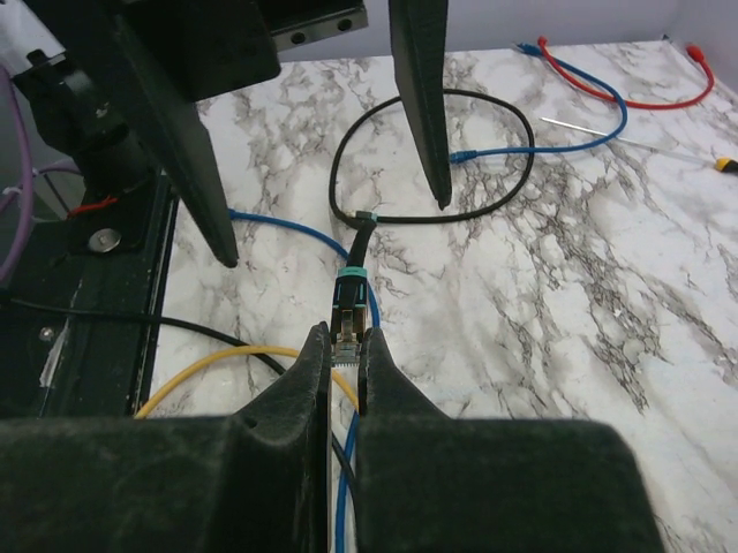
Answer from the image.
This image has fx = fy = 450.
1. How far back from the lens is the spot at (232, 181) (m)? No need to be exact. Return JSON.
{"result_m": 0.49}
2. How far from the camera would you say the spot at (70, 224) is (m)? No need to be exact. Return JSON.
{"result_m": 0.45}
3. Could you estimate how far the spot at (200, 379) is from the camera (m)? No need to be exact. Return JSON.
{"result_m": 0.36}
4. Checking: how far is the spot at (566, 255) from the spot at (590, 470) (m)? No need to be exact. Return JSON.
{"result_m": 0.44}
